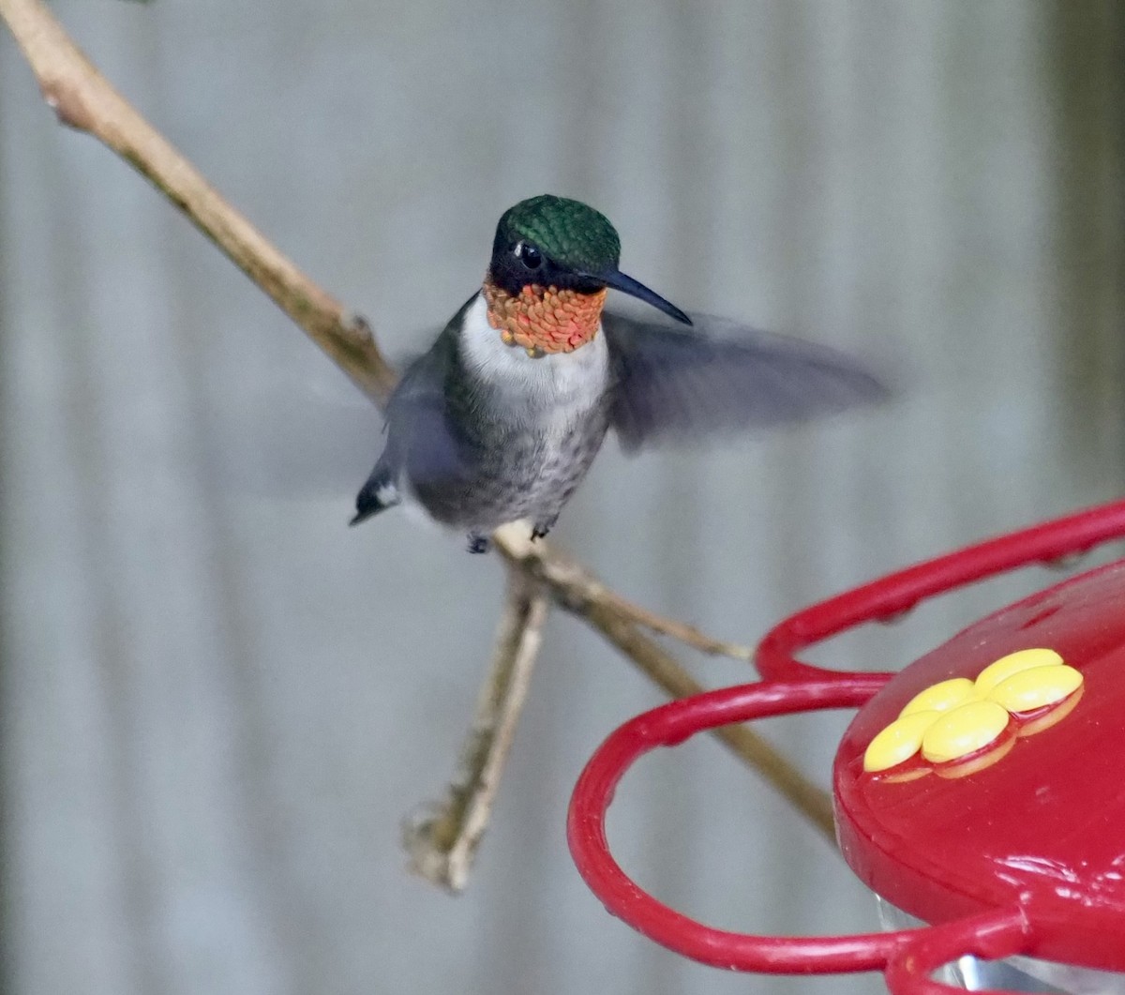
- What is the true 3D distance from the hummingbird seen at (576,378) to the bare twig seen at (659,662)?
- 56 mm
- Give me the depth of the tree branch seen at (482,744).
- 307 mm
- how far the tree branch seen at (482,744) from the spot at pixel (164,320)
- 127 mm
